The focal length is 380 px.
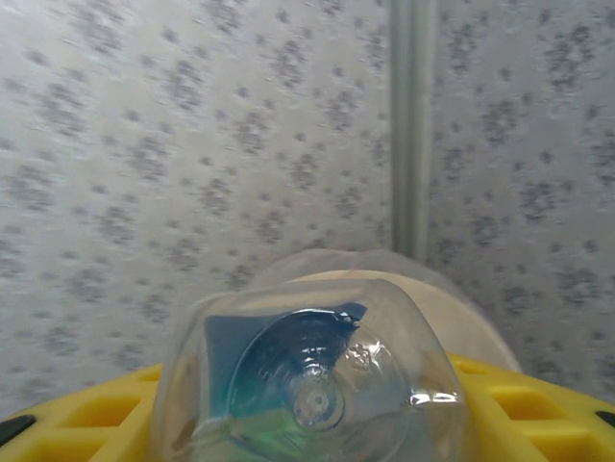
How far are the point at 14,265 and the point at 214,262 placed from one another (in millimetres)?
215

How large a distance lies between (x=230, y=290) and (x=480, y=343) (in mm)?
328

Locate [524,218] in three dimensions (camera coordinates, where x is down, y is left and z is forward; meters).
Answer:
(-0.013, -0.219, 0.379)

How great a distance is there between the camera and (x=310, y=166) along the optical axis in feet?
1.580

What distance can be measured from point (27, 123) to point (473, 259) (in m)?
0.508

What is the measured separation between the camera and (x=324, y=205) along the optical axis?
1.697 ft

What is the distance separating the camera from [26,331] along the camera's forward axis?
0.438m

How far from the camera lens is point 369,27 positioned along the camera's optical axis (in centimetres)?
42.6

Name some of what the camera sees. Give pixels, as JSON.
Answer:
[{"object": "clear bottle", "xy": [307, 371]}]

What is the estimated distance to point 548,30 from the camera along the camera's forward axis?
0.298 meters

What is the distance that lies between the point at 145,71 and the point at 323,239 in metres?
0.305

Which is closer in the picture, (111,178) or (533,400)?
(533,400)

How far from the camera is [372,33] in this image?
43.1 cm

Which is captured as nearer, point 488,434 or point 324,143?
point 488,434

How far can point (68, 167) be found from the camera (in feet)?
1.239

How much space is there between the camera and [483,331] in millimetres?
314

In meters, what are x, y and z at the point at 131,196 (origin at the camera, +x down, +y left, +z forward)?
(-0.038, 0.197, 0.414)

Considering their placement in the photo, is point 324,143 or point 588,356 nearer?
point 588,356
